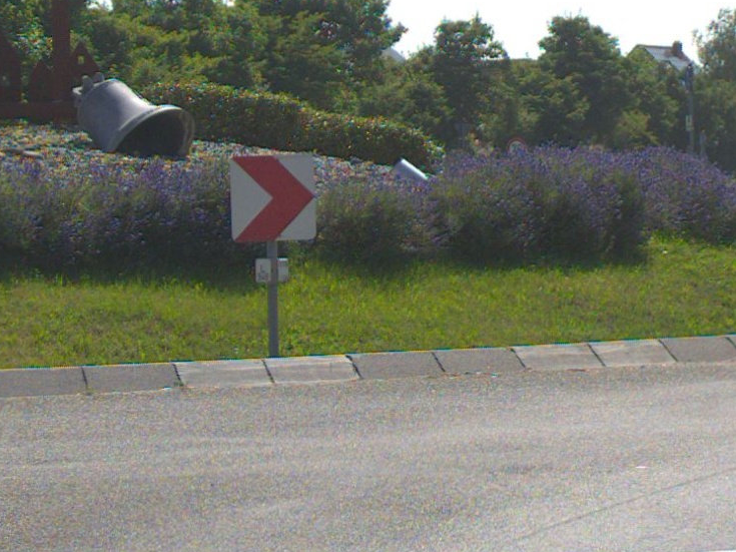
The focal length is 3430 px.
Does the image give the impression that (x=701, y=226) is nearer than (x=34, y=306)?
No

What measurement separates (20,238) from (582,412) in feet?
21.6

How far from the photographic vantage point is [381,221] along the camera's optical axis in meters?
23.5

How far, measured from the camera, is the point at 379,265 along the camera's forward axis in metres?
23.0

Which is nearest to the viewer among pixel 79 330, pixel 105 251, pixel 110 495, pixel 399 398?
pixel 110 495

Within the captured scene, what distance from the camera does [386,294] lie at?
2233 centimetres

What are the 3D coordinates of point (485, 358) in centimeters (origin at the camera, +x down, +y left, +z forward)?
(45, -65, 1902)

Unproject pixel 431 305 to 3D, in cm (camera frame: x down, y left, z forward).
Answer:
(18, -41, 2210)

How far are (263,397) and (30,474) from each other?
10.9 feet

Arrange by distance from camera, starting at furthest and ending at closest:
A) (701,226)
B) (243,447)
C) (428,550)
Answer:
(701,226), (243,447), (428,550)

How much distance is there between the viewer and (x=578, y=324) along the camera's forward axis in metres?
22.0

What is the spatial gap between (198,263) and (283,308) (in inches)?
44.9

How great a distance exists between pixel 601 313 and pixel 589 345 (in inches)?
121

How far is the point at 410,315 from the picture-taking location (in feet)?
71.3

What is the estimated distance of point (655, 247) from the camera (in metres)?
25.1

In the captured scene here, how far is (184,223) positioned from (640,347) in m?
4.26

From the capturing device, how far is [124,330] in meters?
20.7

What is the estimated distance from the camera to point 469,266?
2336cm

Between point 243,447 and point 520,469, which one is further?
point 243,447

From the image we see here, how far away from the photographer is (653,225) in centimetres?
2509

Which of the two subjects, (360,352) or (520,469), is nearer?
(520,469)

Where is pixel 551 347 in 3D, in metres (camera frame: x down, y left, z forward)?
(0.39, -1.02, 19.27)

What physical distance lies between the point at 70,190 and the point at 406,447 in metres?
7.91
